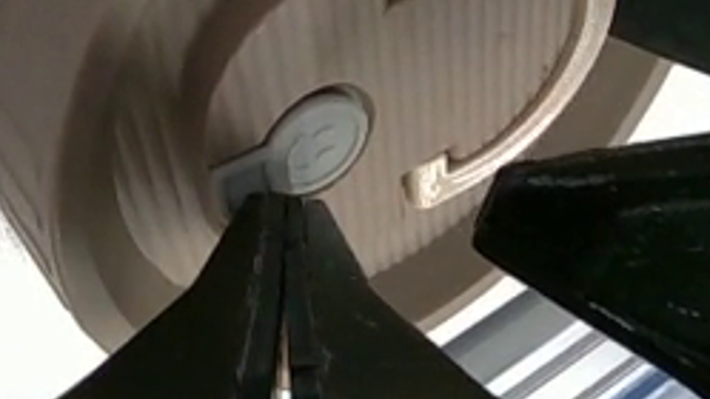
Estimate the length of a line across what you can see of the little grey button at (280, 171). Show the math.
Actual size ~ 2.4 cm
Edges: (231, 212), (368, 100)
Size in the image = sqrt((368 - 231)**2 + (212 - 100)**2) = 177 px
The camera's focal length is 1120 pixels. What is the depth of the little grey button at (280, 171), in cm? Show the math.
Depth = focal length * actual size / size in the image = 1120 * 2.4 / 177 = 15.2 cm
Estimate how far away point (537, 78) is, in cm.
17.2
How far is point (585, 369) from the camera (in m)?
0.295
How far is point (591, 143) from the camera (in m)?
0.190
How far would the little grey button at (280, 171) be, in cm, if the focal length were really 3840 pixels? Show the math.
Depth = focal length * actual size / size in the image = 3840 * 2.4 / 177 = 52.1 cm
